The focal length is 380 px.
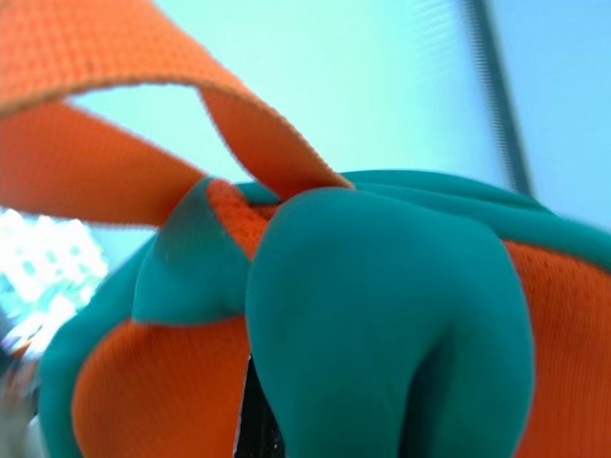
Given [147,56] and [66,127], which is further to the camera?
[66,127]

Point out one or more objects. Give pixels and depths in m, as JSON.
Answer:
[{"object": "orange strap", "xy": [113, 156], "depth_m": 0.079}]

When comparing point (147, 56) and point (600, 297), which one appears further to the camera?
point (600, 297)

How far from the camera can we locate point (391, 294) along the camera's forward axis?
0.055 meters

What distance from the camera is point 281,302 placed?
6.0 centimetres

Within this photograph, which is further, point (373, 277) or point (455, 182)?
point (455, 182)

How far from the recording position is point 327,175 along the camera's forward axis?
7.3 cm

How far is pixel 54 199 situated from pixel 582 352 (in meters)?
0.110

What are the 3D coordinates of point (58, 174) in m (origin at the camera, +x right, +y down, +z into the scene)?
(-0.049, -0.011, 0.076)

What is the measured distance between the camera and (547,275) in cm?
7.0

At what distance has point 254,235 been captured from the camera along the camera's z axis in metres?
0.072

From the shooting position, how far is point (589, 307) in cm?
6.9

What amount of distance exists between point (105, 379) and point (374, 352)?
0.215ft

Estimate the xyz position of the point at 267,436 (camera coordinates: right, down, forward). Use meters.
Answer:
(-0.005, 0.034, 0.061)

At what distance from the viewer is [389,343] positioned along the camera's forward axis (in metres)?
0.054

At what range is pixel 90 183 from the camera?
0.260ft

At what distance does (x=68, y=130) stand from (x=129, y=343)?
0.047 meters
